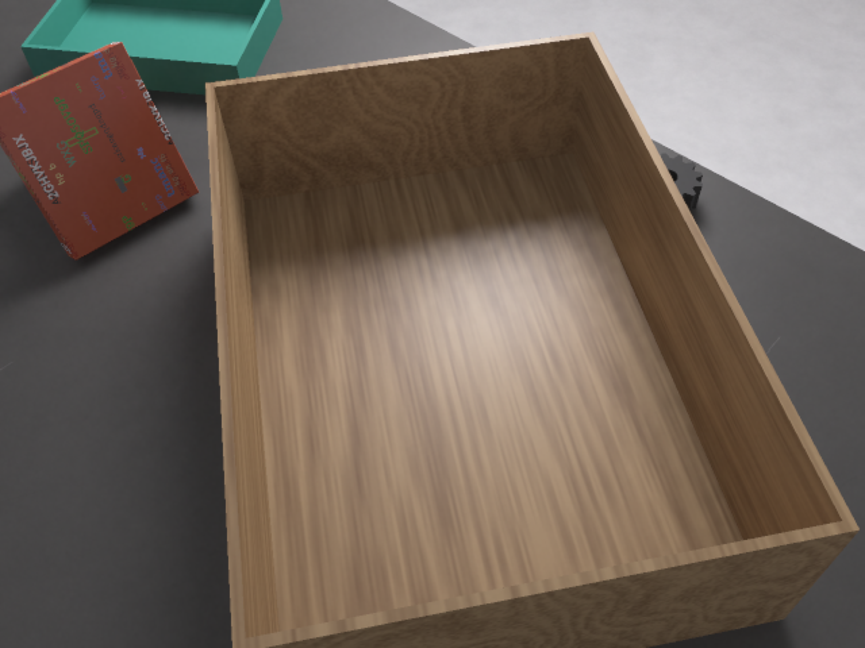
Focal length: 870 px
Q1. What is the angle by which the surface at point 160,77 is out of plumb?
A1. 0°

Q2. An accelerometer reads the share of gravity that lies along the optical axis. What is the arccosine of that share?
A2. 38°

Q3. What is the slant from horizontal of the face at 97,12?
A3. 0°

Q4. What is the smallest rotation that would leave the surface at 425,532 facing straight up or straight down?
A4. 0°

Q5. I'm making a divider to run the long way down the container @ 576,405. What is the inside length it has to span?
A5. 13.7 in

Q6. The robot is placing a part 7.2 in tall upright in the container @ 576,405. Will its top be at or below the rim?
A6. Nope

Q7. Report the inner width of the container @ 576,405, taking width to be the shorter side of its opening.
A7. 9.6 in

